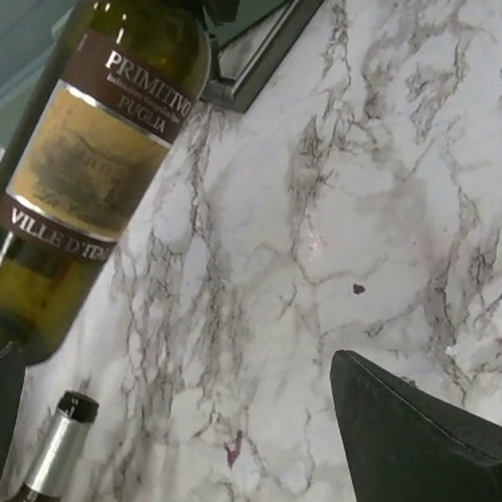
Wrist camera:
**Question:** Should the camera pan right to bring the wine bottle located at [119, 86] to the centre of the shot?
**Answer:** no

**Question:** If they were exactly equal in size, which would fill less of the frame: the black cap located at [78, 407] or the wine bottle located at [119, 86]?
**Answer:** the black cap

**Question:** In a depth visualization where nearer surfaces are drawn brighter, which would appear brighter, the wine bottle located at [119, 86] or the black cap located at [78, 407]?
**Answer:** the wine bottle

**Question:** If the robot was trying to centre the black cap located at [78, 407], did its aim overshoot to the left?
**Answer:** no

